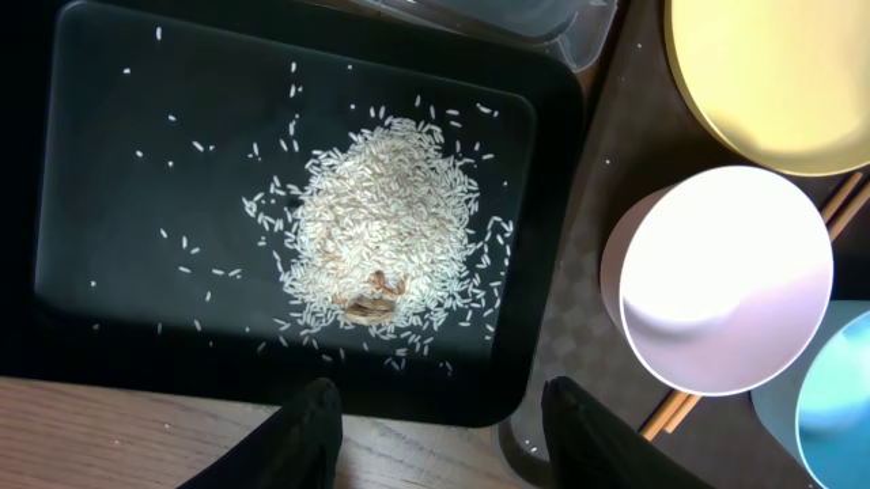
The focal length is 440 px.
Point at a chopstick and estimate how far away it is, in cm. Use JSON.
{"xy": [677, 405], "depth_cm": 27.6}
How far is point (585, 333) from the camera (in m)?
0.264
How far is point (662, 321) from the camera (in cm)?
26.8
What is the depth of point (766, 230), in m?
0.247
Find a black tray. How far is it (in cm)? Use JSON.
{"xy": [210, 75], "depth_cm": 22.0}
